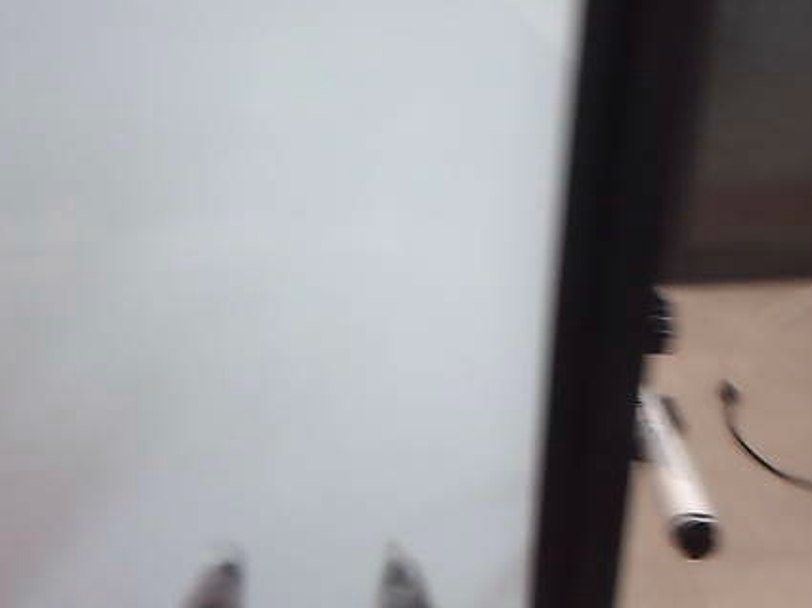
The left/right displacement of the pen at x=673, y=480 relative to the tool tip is 11 centimetres right.
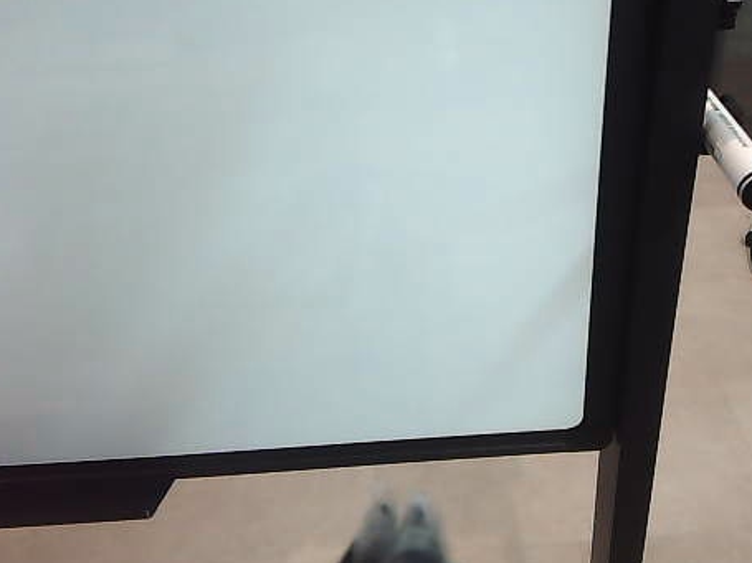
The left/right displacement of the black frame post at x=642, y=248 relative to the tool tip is 8 centimetres right.
